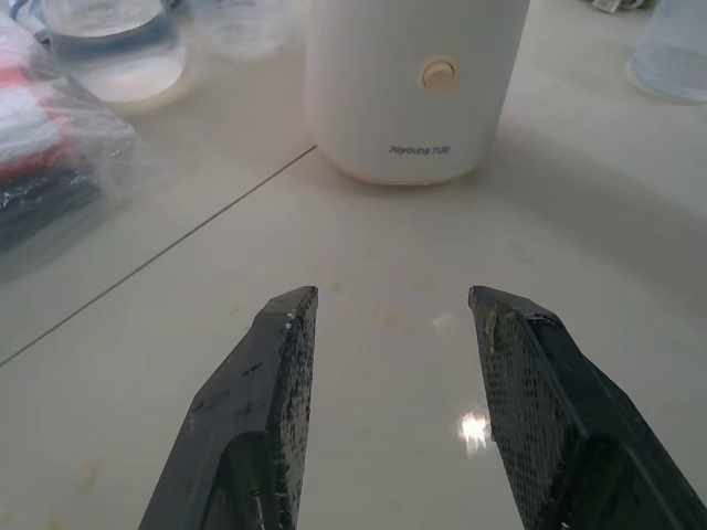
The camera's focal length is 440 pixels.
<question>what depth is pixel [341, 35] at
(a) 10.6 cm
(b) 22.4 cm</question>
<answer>(b)</answer>
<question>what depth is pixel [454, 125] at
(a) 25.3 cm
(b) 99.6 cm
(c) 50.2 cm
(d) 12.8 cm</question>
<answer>(a)</answer>
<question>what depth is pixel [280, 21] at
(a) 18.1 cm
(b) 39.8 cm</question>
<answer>(b)</answer>
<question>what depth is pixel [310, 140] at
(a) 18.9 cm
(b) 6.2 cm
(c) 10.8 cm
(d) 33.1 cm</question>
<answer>(d)</answer>
